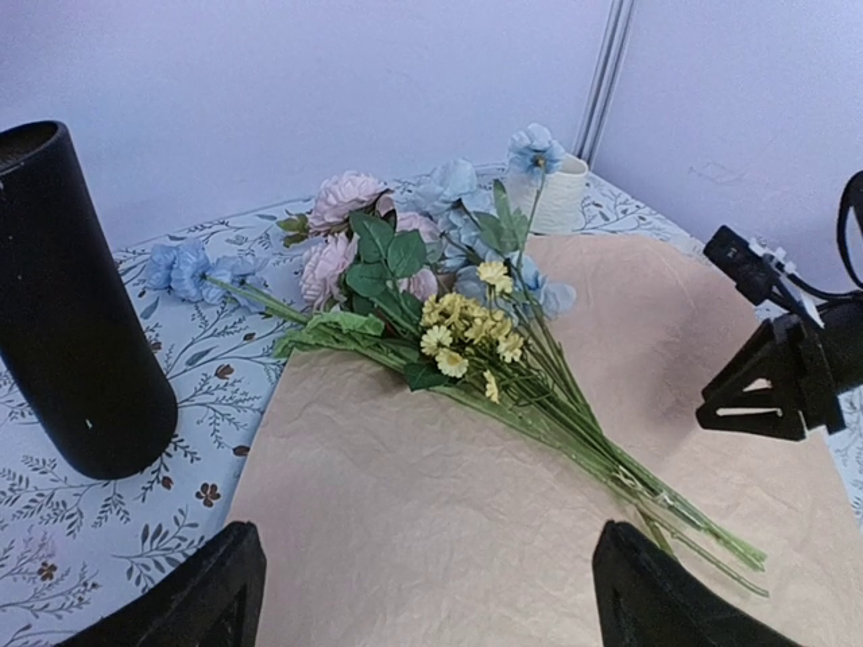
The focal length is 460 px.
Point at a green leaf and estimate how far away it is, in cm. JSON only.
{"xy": [406, 255], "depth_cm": 36.0}
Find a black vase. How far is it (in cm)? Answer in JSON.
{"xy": [76, 353], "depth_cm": 18.4}
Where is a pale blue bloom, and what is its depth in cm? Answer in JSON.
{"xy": [534, 151], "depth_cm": 43.2}
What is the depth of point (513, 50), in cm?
57.8
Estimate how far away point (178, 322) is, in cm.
36.2
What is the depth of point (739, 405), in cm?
27.4
